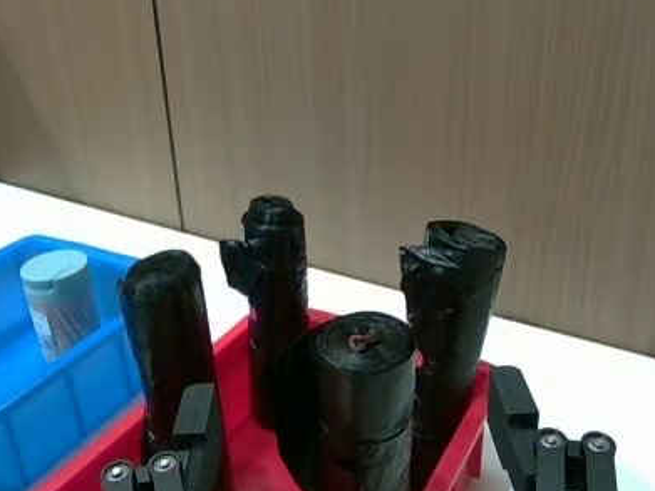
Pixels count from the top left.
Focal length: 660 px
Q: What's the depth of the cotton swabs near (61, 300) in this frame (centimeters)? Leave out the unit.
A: 50.4
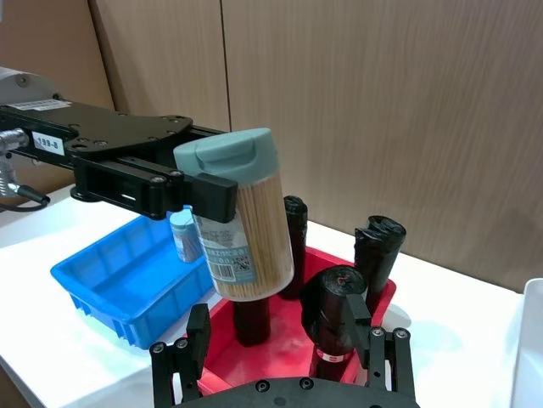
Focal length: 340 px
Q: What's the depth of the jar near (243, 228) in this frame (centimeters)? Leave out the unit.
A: 16.3
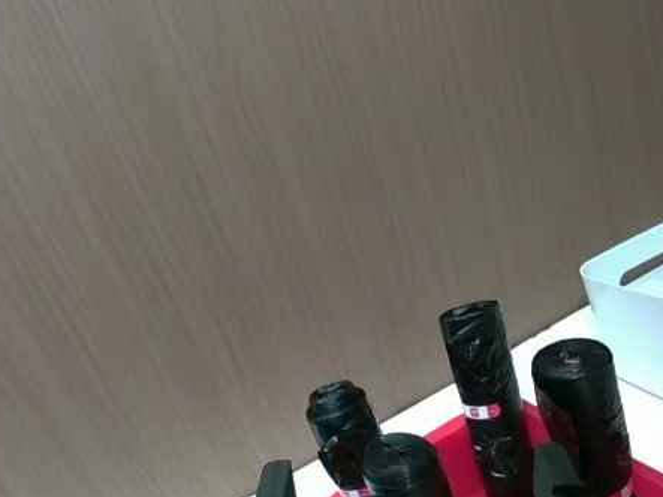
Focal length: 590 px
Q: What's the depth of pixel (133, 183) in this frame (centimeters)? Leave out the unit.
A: 51.4
